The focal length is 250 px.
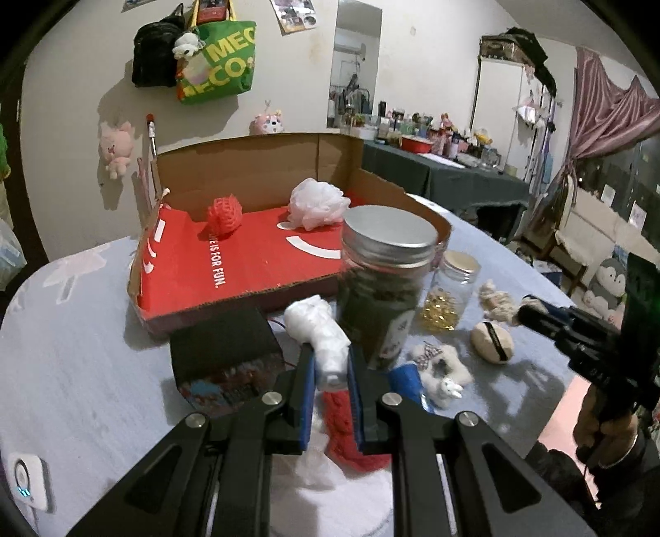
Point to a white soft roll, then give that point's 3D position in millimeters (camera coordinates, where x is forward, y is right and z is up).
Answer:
(320, 335), at (116, -5, -22)

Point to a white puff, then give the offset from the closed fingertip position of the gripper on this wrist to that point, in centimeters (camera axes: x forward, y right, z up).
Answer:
(318, 203), offset (22.8, -1.8, 15.8)

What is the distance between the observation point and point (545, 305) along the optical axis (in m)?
0.168

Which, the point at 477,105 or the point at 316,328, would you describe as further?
the point at 477,105

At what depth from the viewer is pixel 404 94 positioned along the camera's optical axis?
1.208 metres

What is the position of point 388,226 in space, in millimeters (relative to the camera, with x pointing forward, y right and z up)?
(137, 33, 34)

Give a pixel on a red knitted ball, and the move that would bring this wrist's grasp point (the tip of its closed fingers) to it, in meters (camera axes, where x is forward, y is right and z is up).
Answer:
(224,215), offset (0.193, -0.149, 0.135)

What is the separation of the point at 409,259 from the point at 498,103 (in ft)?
7.082

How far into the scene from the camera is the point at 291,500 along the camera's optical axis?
0.388 feet

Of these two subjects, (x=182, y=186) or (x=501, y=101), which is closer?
(x=182, y=186)

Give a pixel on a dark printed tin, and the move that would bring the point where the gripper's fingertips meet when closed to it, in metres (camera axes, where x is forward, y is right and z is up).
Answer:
(227, 355), offset (0.002, -0.059, -0.005)

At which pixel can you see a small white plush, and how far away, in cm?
[441, 372], 19.5 cm

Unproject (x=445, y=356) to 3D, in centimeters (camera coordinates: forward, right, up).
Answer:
(20.4, 10.3, -6.2)

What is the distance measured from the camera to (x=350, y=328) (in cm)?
16.8

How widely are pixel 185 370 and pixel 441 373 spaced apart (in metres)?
0.193

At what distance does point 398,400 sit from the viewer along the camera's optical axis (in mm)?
77

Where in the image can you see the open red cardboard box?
(248, 264)

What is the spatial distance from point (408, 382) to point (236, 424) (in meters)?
0.143

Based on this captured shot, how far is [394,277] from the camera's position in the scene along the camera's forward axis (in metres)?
0.133

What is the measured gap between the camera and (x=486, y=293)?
0.201 meters

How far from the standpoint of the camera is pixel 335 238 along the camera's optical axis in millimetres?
366

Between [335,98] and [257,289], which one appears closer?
[257,289]

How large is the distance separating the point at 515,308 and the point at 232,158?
1.410 ft
